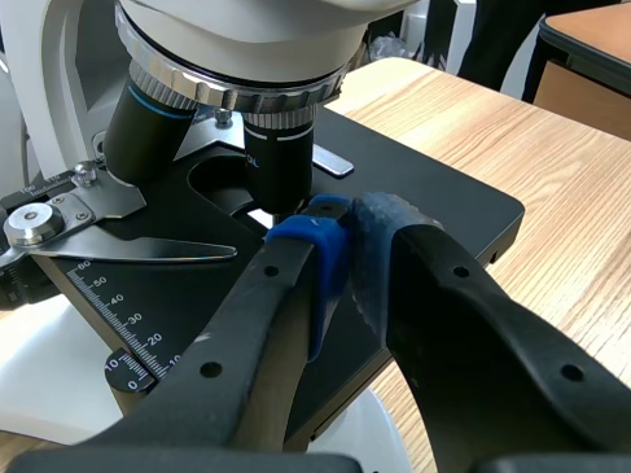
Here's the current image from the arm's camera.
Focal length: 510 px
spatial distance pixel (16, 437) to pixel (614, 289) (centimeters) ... 44
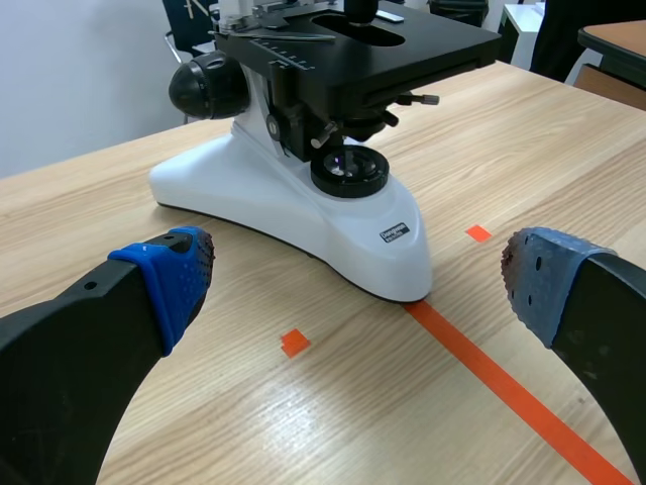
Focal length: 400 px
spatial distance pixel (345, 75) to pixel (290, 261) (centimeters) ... 19
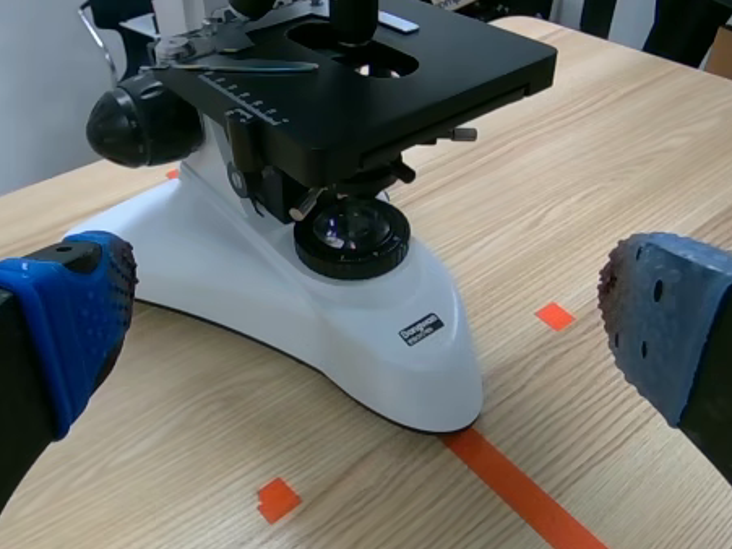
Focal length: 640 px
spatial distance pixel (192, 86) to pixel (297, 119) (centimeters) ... 7
